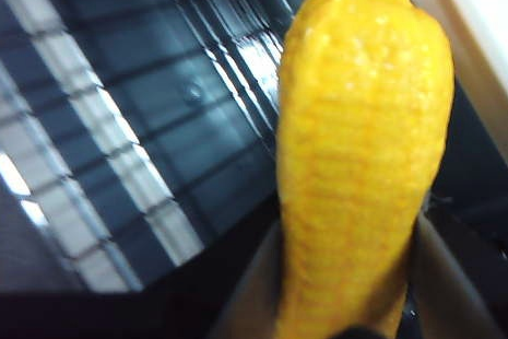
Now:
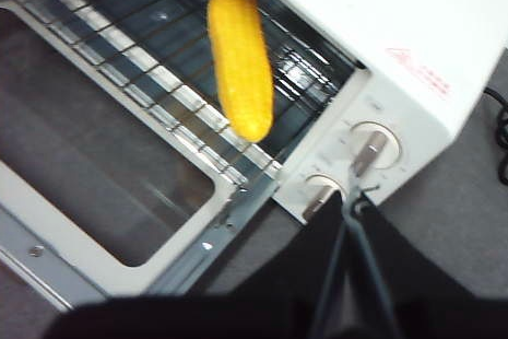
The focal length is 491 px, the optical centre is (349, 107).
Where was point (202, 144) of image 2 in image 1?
out of view
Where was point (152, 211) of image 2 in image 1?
out of view
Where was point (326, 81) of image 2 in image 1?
hidden
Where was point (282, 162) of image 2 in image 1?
out of view
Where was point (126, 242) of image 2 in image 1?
out of view
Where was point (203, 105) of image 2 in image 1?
hidden
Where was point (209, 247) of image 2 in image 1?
out of view
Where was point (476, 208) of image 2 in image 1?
out of view
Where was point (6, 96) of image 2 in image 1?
out of view
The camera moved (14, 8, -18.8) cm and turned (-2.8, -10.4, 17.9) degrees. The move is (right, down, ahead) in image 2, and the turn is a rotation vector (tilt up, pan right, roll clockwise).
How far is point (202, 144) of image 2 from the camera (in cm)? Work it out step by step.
Same point in image 1: out of view, so can't triangulate
Estimated depth ~ 40.8 cm
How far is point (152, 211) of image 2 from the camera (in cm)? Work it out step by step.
Same point in image 1: out of view, so can't triangulate
Estimated depth ~ 38.9 cm
